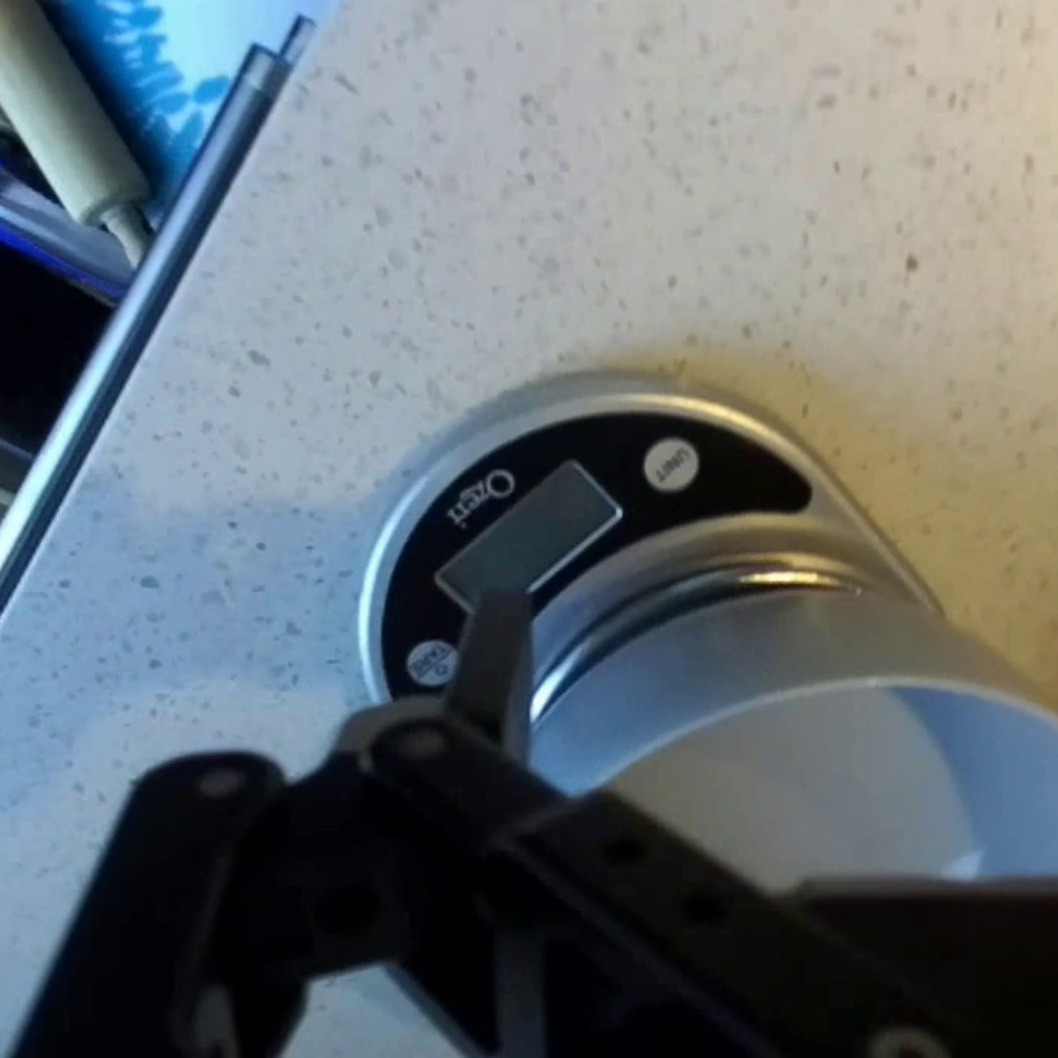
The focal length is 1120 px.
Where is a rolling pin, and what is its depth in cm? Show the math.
Location: (60, 109)
Edges: (6, 118), (80, 71)
Apparent size = √((80 − 6)² + (118 − 71)²) = 88 px
Physical size ≈ 6.1 cm
Depth = focal length × physical size / apparent size = 1120 × 6.1 / 88 = 77.6 cm
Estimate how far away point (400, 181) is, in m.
0.287
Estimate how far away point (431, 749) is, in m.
0.114
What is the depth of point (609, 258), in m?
0.303
